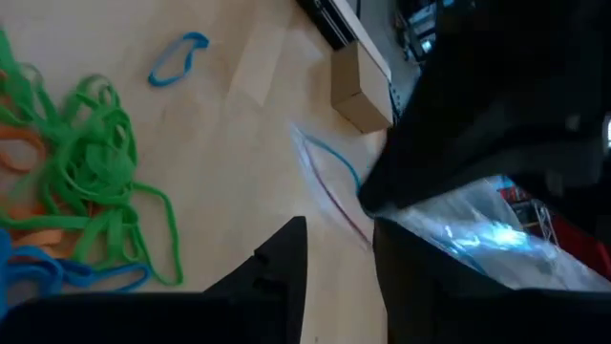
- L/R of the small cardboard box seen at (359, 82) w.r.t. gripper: right
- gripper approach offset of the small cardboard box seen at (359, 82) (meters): 0.38
